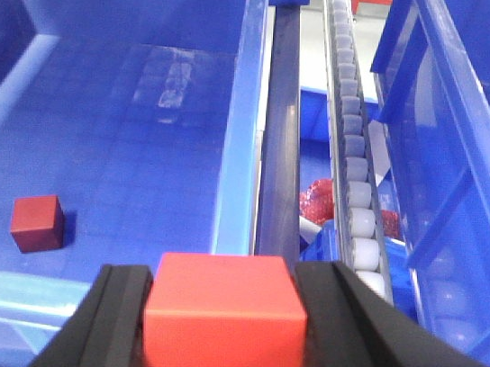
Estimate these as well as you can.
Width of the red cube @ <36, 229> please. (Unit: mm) 43 mm
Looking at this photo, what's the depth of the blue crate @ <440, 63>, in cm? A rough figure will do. 34 cm
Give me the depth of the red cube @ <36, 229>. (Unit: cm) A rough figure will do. 37 cm
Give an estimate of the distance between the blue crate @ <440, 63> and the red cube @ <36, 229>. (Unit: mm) 348 mm
